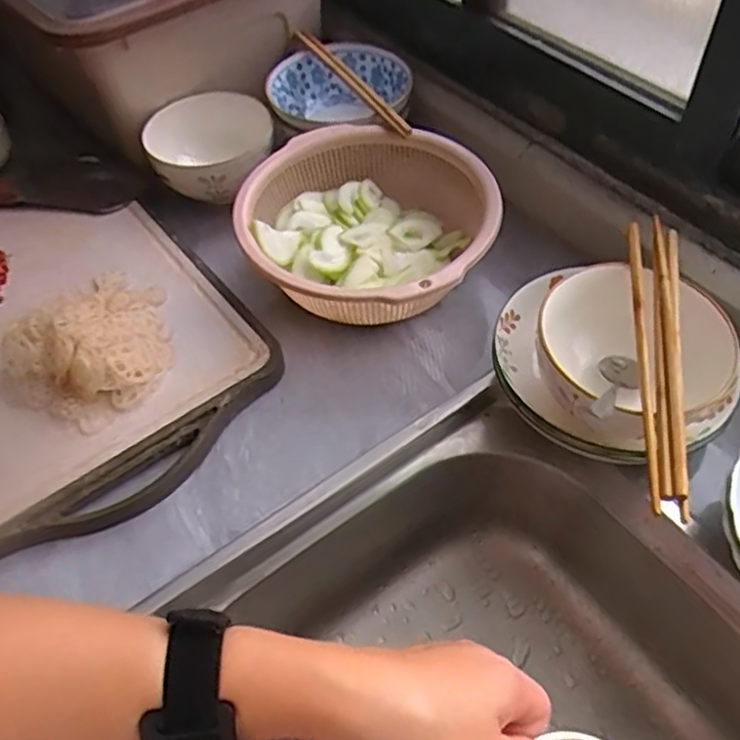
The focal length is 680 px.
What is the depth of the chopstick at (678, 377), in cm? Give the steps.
Endpoints: (669, 229), (682, 523)
True size ≈ 19.0 cm
Apparent size = √((682 − 669)² + (523 − 229)²) = 294 px
Depth = focal length × true size / apparent size = 680 × 19.0 / 294 = 43.9 cm
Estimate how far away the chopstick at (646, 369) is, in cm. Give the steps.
Endpoints: (632, 222), (657, 515)
True size ≈ 19.2 cm
Apparent size = √((657 − 632)² + (515 − 222)²) = 294 px
Depth = focal length × true size / apparent size = 680 × 19.2 / 294 = 44.4 cm
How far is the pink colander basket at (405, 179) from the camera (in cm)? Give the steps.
Endpoints: (232, 222), (501, 222)
True size ≈ 24.2 cm
Apparent size = 501 − 232 = 269 px
Depth = focal length × true size / apparent size = 680 × 24.2 / 269 = 61.2 cm
